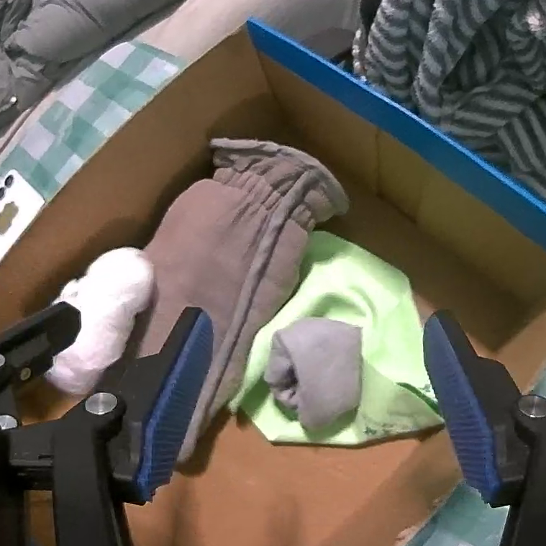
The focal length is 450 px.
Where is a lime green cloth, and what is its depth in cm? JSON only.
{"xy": [363, 310], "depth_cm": 26.8}
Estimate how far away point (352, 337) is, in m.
0.228
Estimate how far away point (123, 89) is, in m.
0.380
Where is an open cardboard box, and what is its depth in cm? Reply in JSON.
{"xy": [406, 144], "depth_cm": 21.4}
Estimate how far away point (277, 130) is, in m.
0.324
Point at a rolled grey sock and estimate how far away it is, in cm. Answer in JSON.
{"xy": [313, 368], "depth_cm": 21.7}
